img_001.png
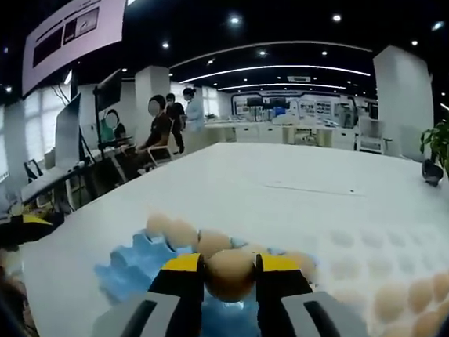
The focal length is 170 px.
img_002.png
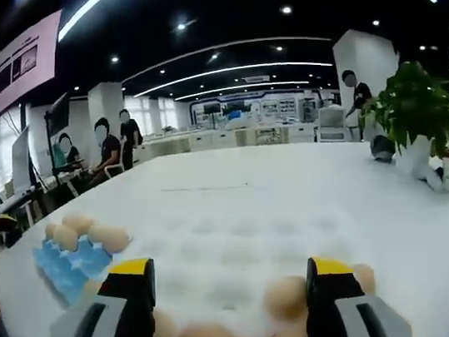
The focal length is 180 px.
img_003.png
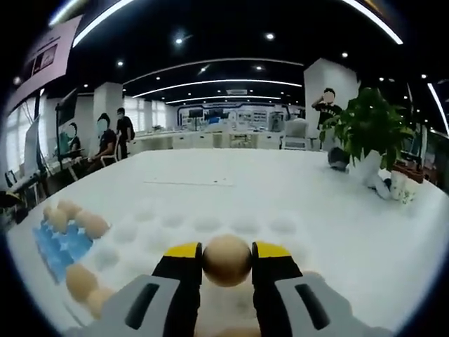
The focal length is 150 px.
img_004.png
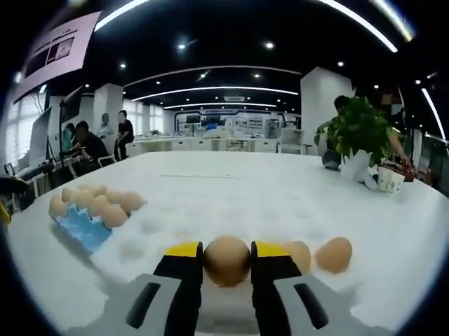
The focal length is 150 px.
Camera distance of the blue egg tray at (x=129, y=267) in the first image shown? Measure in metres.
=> The blue egg tray at (x=129, y=267) in the first image shown sits 0.14 metres from the camera.
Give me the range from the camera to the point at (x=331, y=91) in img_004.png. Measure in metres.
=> The range from the camera to the point at (x=331, y=91) in img_004.png is 2.30 metres.
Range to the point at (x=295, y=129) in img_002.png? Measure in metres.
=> The point at (x=295, y=129) in img_002.png appears at a camera distance of 2.43 metres.
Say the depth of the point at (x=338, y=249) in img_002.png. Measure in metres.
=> Looking through the camera, the point at (x=338, y=249) in img_002.png is about 0.17 metres away.
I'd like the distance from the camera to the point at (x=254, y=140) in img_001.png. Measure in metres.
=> Judging by eye, the point at (x=254, y=140) in img_001.png is 2.66 metres from the camera.
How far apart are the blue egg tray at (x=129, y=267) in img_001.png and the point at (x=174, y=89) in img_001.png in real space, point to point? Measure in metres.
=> Measured point to point, the blue egg tray at (x=129, y=267) in img_001.png and the point at (x=174, y=89) in img_001.png are 6.14 metres apart.
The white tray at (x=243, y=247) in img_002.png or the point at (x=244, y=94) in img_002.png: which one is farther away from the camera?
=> Comparing how far the white tray at (x=243, y=247) in img_002.png and the point at (x=244, y=94) in img_002.png are from the camera, the farther is the point at (x=244, y=94) in img_002.png.
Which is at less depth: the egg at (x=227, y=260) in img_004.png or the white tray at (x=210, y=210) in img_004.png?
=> Looking at the egg at (x=227, y=260) in img_004.png and the white tray at (x=210, y=210) in img_004.png, what sits nearer the lens is the egg.
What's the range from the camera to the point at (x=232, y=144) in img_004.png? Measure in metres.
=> The distance from the camera to the point at (x=232, y=144) in img_004.png is 2.88 metres.
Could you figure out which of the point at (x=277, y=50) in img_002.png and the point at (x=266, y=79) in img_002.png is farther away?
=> Of the pair the point at (x=277, y=50) in img_002.png and the point at (x=266, y=79) in img_002.png, the one farther out is the point at (x=266, y=79) in img_002.png.
